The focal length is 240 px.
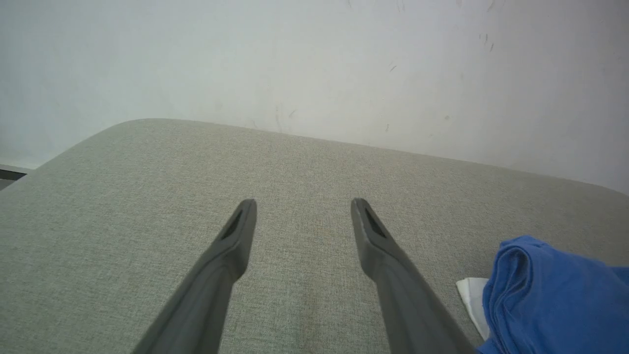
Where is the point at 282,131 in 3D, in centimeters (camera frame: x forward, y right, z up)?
(61.2, -7.4, 10.1)

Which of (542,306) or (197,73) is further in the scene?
(197,73)

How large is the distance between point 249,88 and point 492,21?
0.509 metres

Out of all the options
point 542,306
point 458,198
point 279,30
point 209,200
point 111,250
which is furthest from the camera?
point 279,30

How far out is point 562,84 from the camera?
19.24 inches

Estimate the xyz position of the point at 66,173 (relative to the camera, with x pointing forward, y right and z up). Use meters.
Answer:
(0.297, -0.313, -0.003)

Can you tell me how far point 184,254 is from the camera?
210 millimetres

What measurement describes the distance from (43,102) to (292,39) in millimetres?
700

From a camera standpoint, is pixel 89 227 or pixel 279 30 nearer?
pixel 89 227

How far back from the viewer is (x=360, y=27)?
1.542 ft

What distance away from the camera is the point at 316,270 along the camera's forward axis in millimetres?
209

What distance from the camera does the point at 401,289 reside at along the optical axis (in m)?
0.065

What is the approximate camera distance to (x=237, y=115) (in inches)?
23.65

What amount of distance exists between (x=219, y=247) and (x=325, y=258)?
15.7cm

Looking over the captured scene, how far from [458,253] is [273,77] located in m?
0.479

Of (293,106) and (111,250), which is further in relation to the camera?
(293,106)

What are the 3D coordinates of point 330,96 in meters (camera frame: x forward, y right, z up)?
(0.552, 0.043, 0.169)

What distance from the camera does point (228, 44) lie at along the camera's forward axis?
0.509 m

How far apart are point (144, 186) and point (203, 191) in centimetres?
7.1

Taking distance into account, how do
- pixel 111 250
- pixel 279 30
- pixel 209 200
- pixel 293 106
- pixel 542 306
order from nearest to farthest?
pixel 542 306 < pixel 111 250 < pixel 209 200 < pixel 279 30 < pixel 293 106

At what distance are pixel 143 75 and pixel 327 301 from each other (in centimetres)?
64.0

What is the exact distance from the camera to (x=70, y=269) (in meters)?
0.190

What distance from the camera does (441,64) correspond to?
0.493 metres
